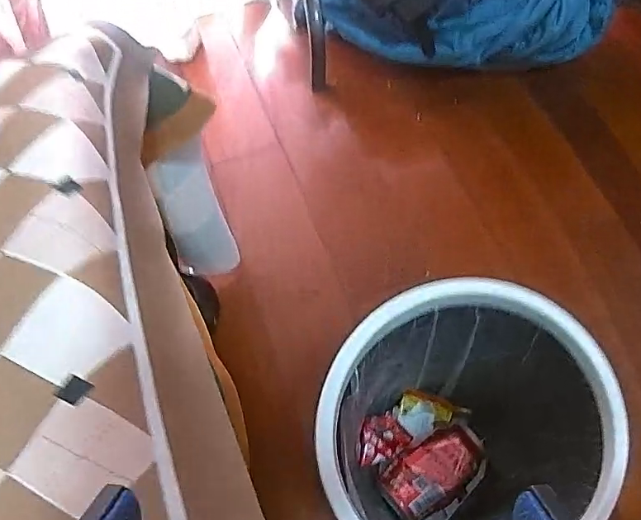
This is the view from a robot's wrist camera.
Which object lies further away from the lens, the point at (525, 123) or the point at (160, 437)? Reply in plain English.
Probably the point at (525, 123).
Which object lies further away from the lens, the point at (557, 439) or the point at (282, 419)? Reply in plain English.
Probably the point at (282, 419).
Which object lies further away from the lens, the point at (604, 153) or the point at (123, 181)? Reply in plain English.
Probably the point at (604, 153).
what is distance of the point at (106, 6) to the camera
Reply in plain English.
Looks like 83.2 cm.
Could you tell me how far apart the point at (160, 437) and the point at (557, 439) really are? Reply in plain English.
Roughly 37.0 cm.
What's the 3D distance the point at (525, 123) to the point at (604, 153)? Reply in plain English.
My estimate is 15.7 cm.
